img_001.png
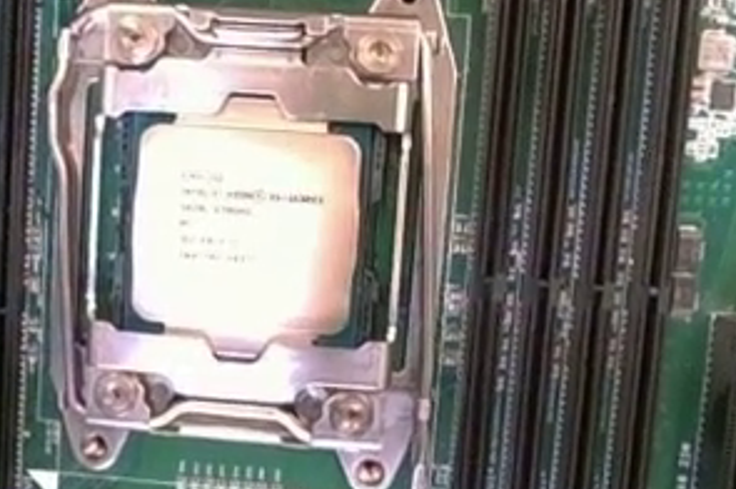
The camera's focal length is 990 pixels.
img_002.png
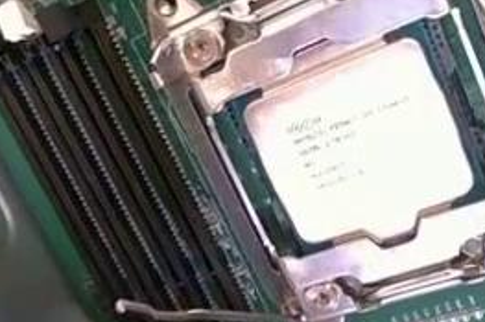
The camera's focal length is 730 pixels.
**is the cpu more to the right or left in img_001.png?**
left

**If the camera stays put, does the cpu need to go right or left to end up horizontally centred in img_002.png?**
left

